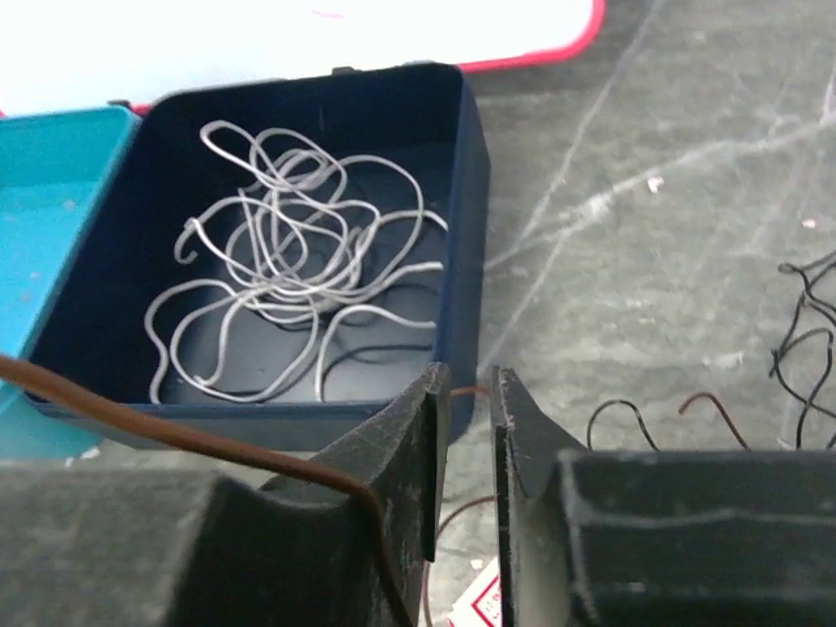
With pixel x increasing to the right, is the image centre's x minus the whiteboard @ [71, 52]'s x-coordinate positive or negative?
positive

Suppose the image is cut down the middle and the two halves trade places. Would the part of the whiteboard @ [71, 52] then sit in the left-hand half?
no

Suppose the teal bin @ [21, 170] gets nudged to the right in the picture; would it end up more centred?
yes

